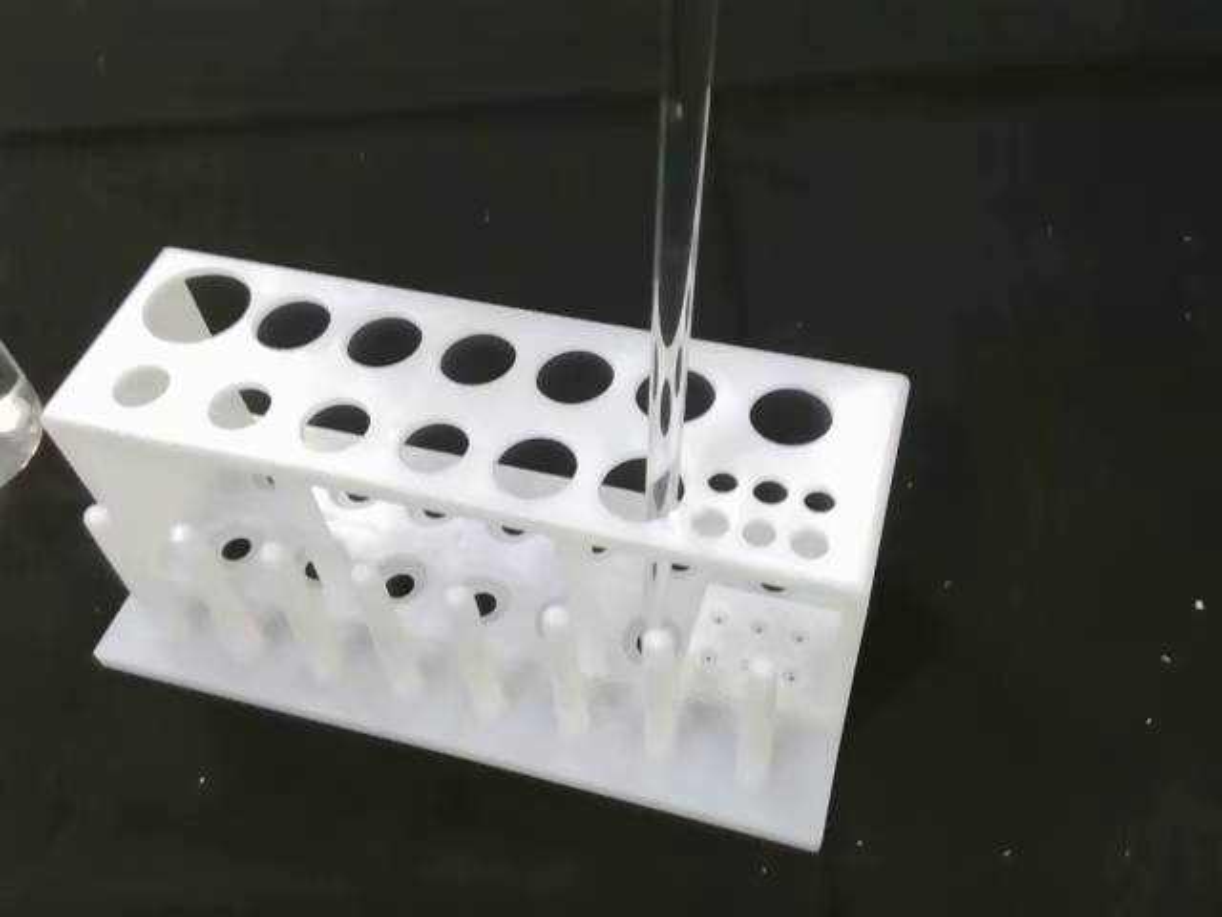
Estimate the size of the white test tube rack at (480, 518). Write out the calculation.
Physical size ≈ 22.7 cm
Edge pixels: (69, 463), (865, 614)
Size in pixels = √((865 − 69)² + (614 − 463)²) = 810 px
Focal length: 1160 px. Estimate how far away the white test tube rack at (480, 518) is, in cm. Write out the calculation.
Distance from the camera = focal length × physical size / size in pixels = 1160 × 22.7 / 810 = 32.5 cm
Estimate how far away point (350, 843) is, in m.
0.334
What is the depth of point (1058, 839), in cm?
32.5
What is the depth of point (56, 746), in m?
0.358
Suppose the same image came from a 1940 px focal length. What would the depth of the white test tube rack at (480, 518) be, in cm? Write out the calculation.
Distance from the camera = focal length × physical size / size in pixels = 1940 × 22.7 / 810 = 54.4 cm
